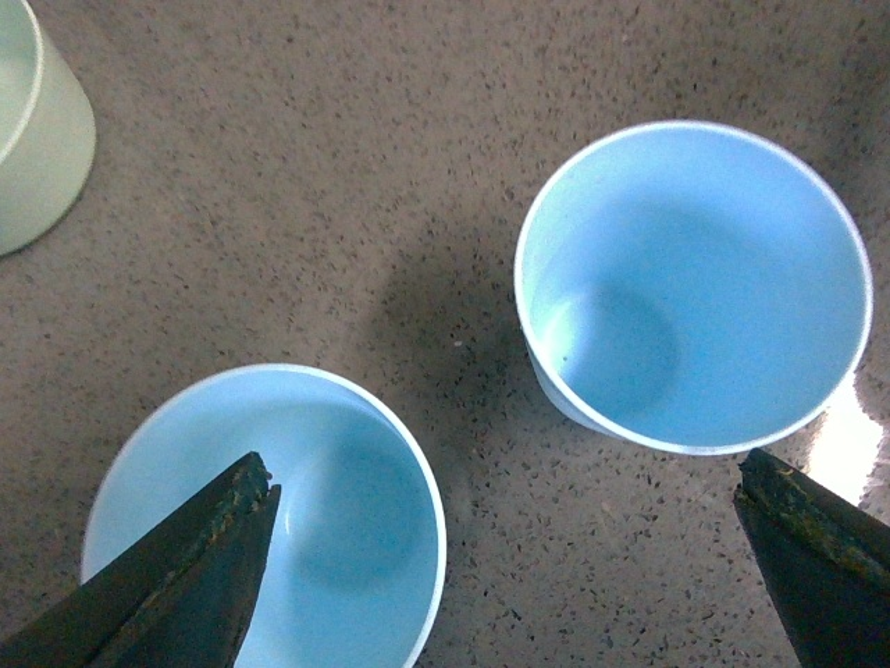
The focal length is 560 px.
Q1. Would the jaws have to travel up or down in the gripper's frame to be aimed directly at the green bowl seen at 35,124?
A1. Move the gripper up.

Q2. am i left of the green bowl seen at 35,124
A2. No.

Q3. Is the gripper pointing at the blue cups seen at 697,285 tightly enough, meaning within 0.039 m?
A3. No.

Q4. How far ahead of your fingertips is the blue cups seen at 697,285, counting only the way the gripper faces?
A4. Something like 8.4 cm.

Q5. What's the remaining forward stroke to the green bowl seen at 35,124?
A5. 13.3 cm in the pointing direction.

